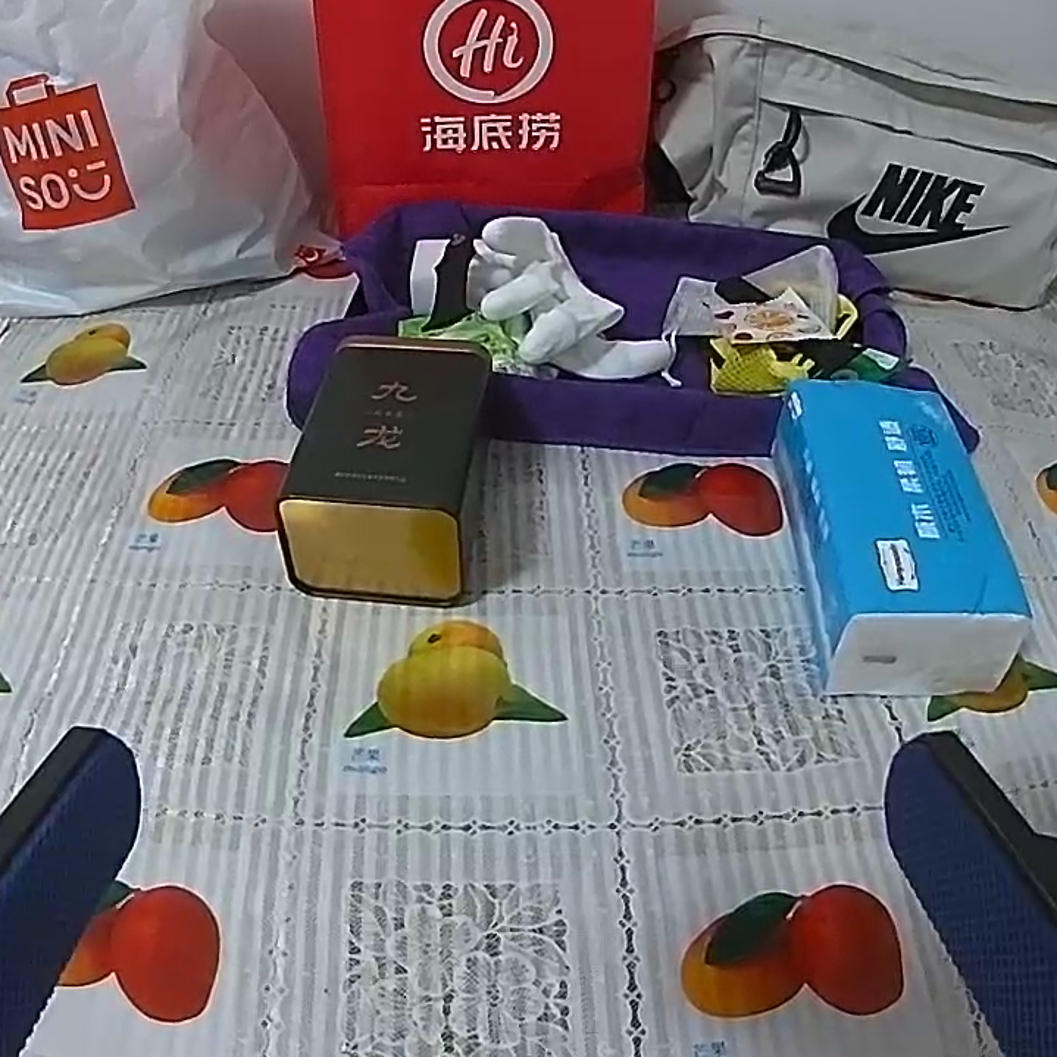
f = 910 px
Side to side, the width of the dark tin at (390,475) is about 3 inches.
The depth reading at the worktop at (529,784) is 13 inches.
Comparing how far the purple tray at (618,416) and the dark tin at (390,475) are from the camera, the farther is the purple tray.
